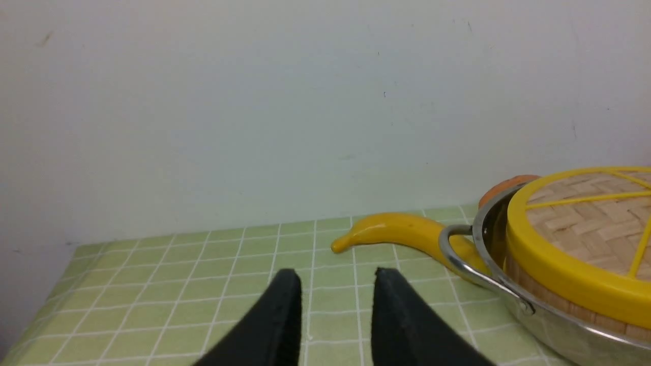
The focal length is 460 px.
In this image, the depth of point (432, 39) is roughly 517 mm.
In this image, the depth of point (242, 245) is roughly 573 mm.
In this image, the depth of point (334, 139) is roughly 565 mm.
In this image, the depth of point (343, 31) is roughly 509 mm.
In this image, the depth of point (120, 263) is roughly 568 mm.
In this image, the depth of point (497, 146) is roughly 574 mm.
